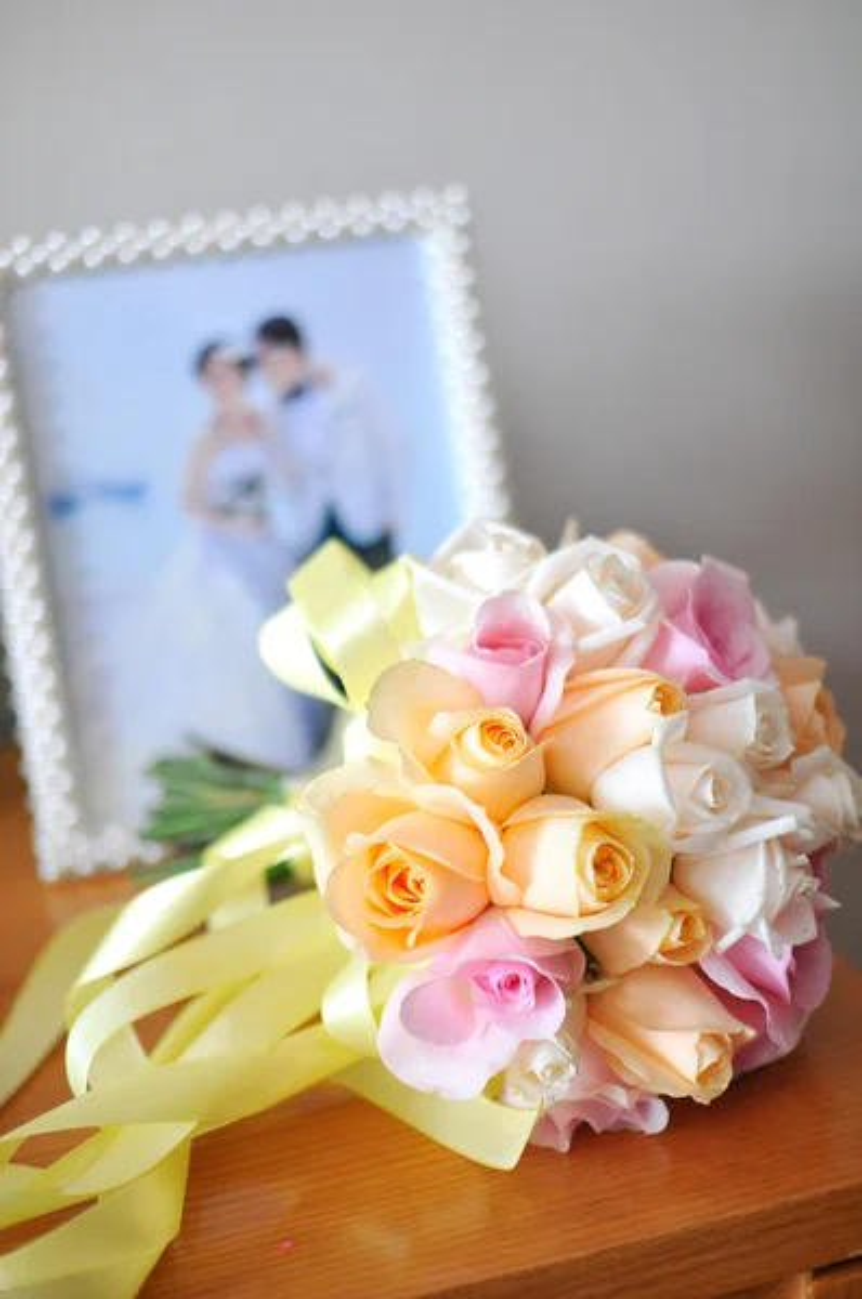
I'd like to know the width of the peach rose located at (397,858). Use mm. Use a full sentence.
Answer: To fit around the peach rose located at (397,858), the fingers should spread 53 mm.
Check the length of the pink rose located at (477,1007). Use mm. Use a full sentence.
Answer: The longest measurement of the pink rose located at (477,1007) is around 56 mm.
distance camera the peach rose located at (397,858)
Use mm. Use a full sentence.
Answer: The z-distance from the camera to the peach rose located at (397,858) is 508 mm.
